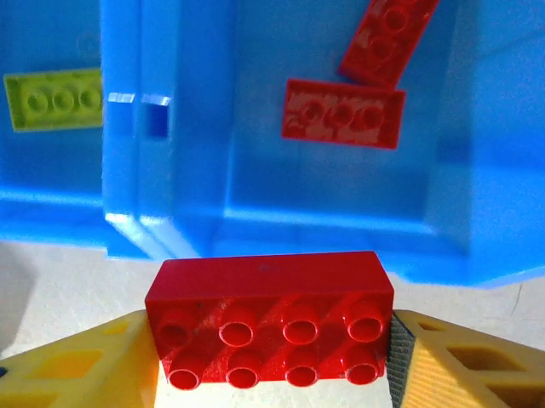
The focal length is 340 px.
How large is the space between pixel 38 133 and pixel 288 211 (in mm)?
165

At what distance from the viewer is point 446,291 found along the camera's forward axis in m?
0.224

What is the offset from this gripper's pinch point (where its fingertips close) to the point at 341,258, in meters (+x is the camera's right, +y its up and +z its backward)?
(0.020, 0.020, -0.003)

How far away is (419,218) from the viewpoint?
211 mm

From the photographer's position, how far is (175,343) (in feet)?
0.283

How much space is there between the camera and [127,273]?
9.00 inches

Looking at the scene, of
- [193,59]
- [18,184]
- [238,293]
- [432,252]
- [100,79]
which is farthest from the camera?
[18,184]

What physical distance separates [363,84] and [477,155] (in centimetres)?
7.1

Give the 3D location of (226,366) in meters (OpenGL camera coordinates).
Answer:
(-0.011, -0.044, -0.090)

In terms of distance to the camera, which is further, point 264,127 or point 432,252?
point 264,127

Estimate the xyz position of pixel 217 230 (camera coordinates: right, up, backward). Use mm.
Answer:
(-27, -14, -181)

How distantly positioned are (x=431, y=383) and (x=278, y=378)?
0.040 meters

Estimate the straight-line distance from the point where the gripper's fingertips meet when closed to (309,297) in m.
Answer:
0.017

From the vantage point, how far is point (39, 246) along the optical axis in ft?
0.747

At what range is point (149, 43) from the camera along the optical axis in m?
0.096

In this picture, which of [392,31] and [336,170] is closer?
[392,31]

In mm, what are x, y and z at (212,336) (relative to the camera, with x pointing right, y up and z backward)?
(-15, -34, -87)

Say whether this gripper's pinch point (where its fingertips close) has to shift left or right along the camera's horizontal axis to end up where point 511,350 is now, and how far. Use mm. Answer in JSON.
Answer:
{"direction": "right", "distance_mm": 49}

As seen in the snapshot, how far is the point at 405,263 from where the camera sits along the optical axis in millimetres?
163

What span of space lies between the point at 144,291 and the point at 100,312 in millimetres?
36

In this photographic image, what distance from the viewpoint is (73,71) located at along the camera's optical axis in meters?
0.191

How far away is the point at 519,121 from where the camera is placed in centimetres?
14.1

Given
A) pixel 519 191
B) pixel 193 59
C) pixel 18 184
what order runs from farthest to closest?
pixel 18 184, pixel 519 191, pixel 193 59

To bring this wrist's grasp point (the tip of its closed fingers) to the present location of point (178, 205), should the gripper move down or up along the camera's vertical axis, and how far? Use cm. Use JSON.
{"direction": "up", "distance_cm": 3.5}

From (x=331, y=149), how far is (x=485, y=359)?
15.2 centimetres

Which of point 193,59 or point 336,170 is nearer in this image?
point 193,59

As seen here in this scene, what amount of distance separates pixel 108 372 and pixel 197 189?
0.267ft
